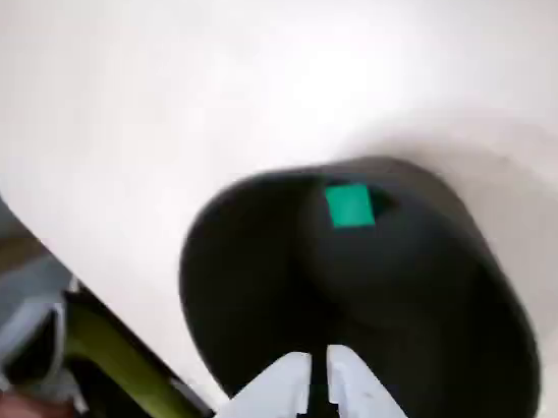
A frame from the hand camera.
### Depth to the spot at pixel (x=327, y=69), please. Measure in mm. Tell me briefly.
Depth: 219 millimetres.

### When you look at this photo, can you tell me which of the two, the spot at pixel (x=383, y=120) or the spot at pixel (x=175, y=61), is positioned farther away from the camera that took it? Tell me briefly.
The spot at pixel (x=175, y=61).

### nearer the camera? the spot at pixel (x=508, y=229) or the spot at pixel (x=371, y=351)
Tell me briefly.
Going with the spot at pixel (x=508, y=229).

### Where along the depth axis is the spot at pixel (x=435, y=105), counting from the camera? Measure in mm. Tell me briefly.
Maybe 198 millimetres.

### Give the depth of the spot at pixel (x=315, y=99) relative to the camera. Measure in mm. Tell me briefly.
Roughly 227 millimetres.

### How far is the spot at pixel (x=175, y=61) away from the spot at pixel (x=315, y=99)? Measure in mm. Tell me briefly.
The distance is about 124 millimetres.

